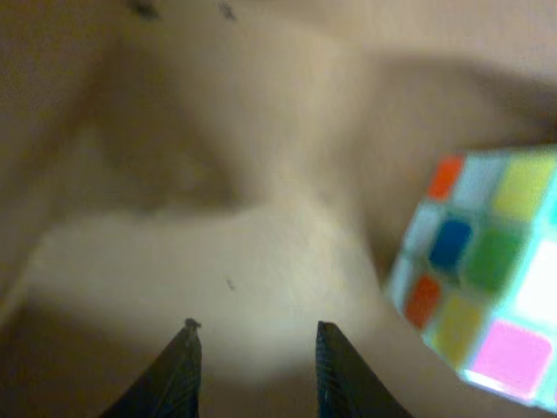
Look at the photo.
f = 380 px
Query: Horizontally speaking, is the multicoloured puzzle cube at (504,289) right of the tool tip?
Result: yes
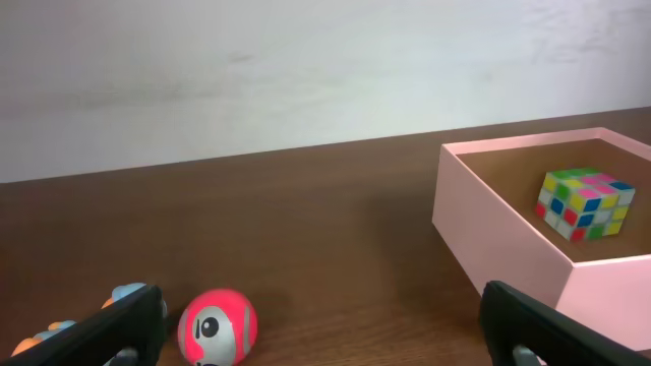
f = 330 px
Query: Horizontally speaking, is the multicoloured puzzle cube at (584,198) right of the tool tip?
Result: yes
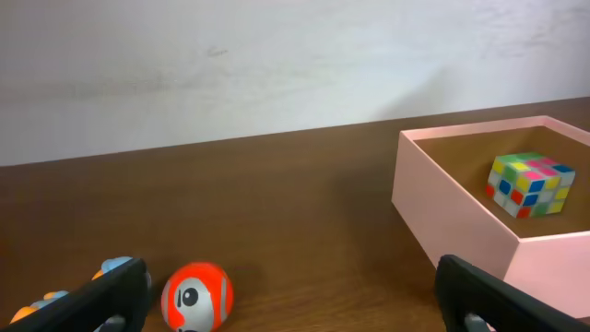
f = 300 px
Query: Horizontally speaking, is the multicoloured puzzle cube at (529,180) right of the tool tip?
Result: yes
